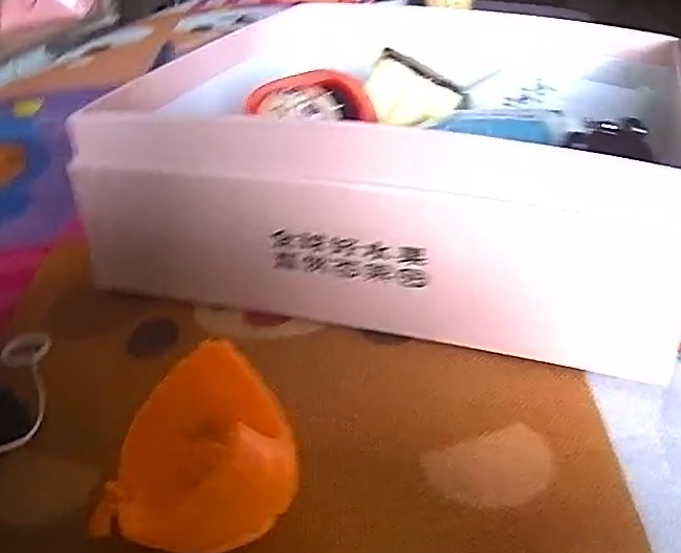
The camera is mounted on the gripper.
distance the pink box at (388, 246) and the spot at (376, 213)

The distance is about 0.011 meters.

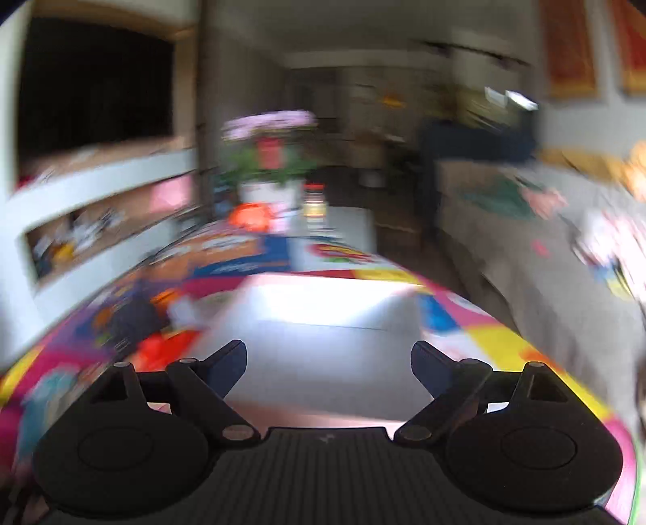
distance the spot at (81, 387) and the white box at (323, 323)

The distance is about 0.315 meters.

